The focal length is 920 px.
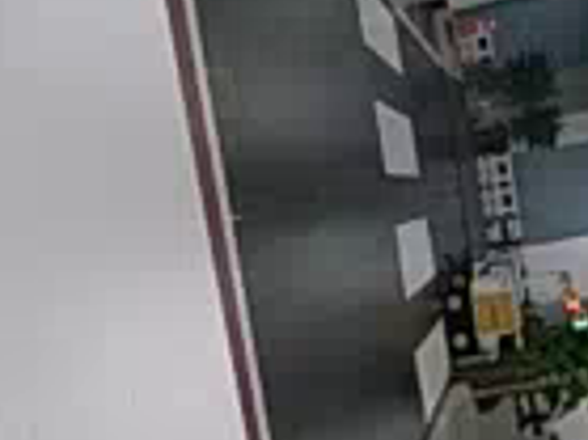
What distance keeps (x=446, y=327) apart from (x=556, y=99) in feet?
8.72

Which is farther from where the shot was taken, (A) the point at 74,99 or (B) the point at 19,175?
(A) the point at 74,99

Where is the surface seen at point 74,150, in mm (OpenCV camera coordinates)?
(-113, -35, 474)

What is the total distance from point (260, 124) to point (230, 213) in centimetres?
67.8

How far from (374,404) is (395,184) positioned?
7.936ft

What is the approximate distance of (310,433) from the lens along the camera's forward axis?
3.75 metres

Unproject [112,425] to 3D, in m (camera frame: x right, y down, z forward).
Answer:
(-0.093, 0.105, 0.460)

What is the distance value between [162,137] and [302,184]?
3.79 m

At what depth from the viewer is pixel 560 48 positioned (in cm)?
944.7

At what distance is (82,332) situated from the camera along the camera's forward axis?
17.72 inches

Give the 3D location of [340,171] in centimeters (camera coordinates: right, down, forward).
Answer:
(25.5, -26.2, 521.4)

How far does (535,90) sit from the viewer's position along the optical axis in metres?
9.55

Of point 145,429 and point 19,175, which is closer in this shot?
point 19,175

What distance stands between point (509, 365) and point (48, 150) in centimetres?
872.6

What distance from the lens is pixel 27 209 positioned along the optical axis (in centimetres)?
42.3

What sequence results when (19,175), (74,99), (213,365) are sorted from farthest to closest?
(213,365)
(74,99)
(19,175)

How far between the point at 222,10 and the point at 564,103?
664.6 cm

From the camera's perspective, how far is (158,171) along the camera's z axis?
22.57 inches

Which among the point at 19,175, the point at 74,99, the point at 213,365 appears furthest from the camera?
the point at 213,365

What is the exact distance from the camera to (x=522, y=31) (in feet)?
31.24

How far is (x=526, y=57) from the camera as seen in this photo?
9.53 metres

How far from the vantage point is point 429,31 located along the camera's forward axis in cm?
963.5

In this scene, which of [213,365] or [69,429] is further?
[213,365]
